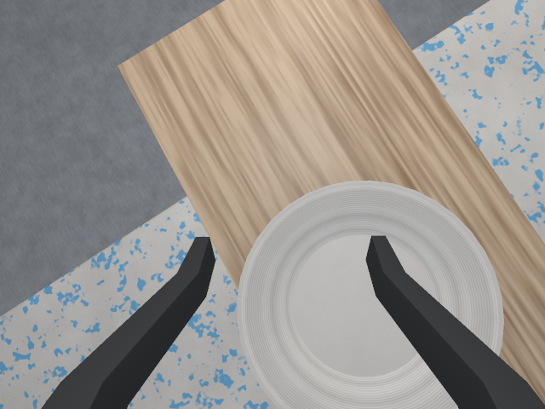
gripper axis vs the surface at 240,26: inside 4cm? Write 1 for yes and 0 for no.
0
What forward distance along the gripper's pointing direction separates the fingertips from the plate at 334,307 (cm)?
5cm
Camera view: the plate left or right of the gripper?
right
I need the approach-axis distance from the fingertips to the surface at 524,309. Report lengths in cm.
4cm
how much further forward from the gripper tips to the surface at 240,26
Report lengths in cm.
22cm
